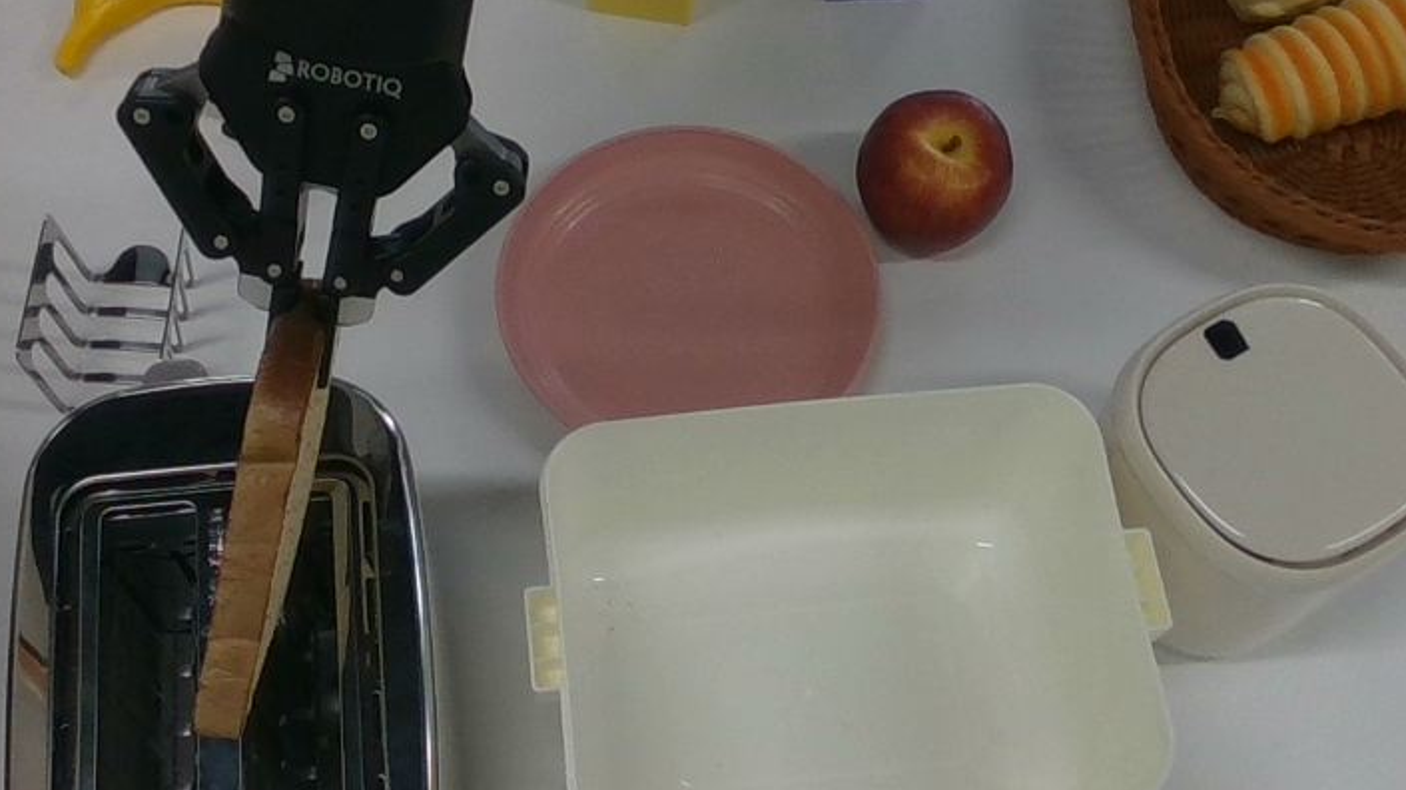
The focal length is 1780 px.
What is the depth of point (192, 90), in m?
0.553
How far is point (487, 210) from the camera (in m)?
0.568
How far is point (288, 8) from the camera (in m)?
0.509
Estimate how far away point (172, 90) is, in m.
0.553
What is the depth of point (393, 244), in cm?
58.7
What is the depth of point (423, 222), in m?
0.591
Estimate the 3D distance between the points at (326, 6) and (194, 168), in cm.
8.5
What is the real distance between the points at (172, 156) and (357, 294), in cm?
7.3
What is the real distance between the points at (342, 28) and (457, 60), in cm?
4.5
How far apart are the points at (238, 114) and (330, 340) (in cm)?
8.4
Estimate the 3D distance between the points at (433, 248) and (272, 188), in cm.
5.4
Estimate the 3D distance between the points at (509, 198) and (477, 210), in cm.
1.1
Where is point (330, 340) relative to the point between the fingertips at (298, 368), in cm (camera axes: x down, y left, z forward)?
-0.9, -1.4, -1.8
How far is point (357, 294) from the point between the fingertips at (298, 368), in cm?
4.5
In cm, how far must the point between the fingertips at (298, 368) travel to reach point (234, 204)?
6.2
